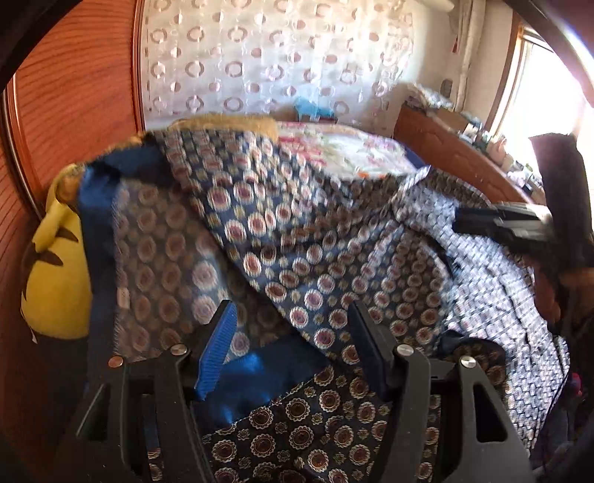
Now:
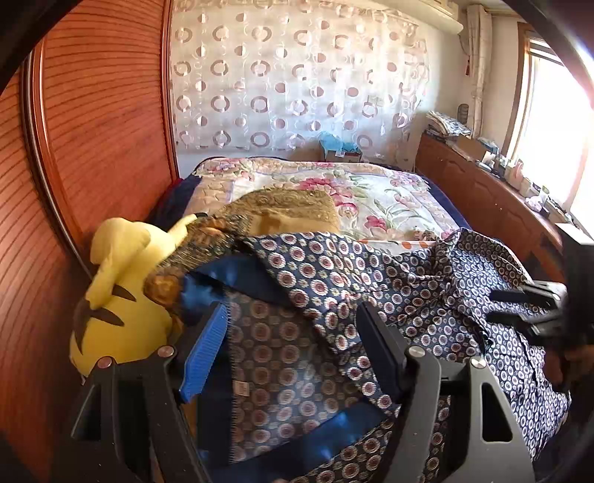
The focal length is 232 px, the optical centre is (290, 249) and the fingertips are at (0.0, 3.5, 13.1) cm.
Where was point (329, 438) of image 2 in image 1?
[232, 395]
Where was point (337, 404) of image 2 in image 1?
[248, 342]
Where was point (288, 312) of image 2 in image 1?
[177, 194]
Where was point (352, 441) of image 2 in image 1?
[267, 401]
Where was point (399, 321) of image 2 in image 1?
[340, 230]
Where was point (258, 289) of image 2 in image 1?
[151, 176]
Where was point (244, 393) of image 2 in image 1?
[125, 304]
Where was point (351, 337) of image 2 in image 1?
[258, 231]
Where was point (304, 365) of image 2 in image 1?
[192, 263]
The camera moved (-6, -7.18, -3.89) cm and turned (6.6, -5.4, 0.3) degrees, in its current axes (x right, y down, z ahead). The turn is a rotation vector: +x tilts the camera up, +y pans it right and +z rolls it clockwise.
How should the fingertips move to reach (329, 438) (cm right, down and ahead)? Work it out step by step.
In image 1: (232, 395)
Lens distortion: too large to triangulate
Estimated depth: about 15.4 cm
Right of the camera: about 3.4 cm
Down from the camera: about 16.9 cm
Offset = (right, down, depth) - fingertips = (3.4, 16.9, 15.4) - (0.0, 3.5, 13.1) = (3.4, 13.4, 2.3) cm
Between the fingers? no
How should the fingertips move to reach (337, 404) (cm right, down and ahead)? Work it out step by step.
In image 1: (248, 342)
Lens distortion: too large to triangulate
Estimated depth: about 18.0 cm
Right of the camera: about 4.4 cm
Down from the camera: about 14.6 cm
Offset = (right, down, depth) - fingertips = (4.4, 14.6, 18.0) - (0.0, 3.5, 13.1) = (4.4, 11.1, 4.9) cm
Between the fingers? no
